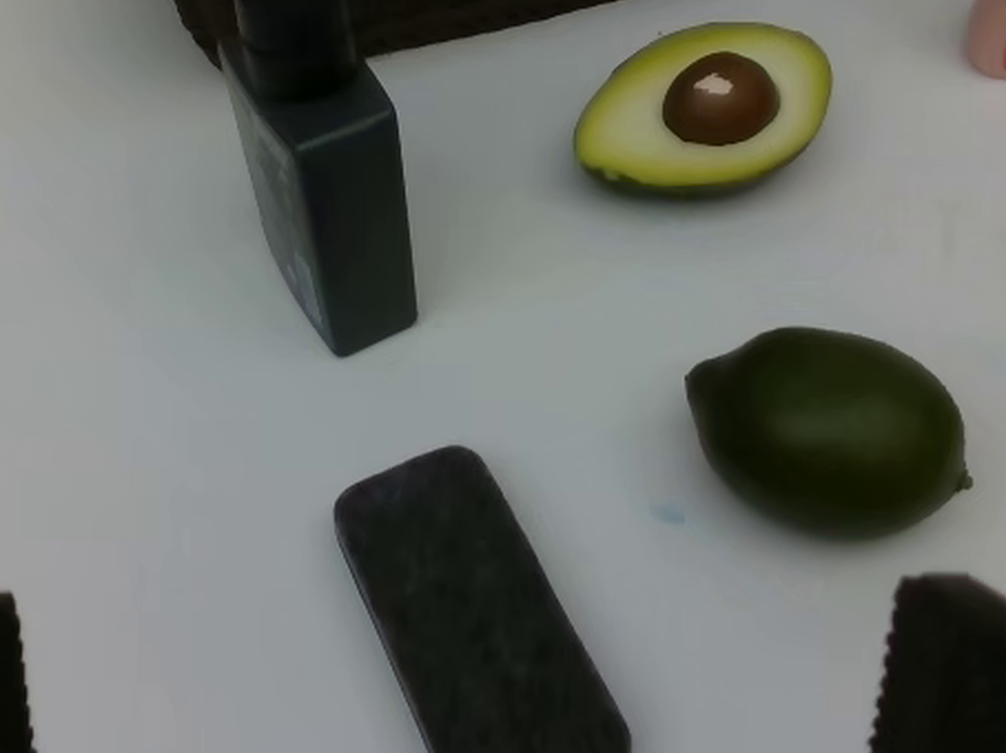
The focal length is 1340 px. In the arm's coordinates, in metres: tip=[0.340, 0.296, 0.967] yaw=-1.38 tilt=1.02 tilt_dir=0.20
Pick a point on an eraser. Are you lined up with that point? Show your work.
Eraser: pixel (479, 632)
Where the gripper would land if lowered vertically: below the picture
Offset right in the picture ≈ 0.015 m
Offset up in the picture ≈ 0.097 m
Picture right, in the arm's axes = (cos(yaw), sin(yaw)) = (cos(-1.38), sin(-1.38)) = (0.190, -0.982)
Picture up, in the arm's axes = (-sin(yaw), cos(yaw)) = (0.982, 0.190)
Move = offset right × picture right + offset up × picture up = 0.015 × (0.190, -0.982) + 0.097 × (0.982, 0.190) = (0.098, 0.004) m
Goal = tip + move = (0.340, 0.296) + (0.098, 0.004) = (0.438, 0.300) m
Length of the move = √(0.098² + 0.004²) = 0.098 m
Lined up (within 0.02 m)? 0.098 ≥ 0.02, so no
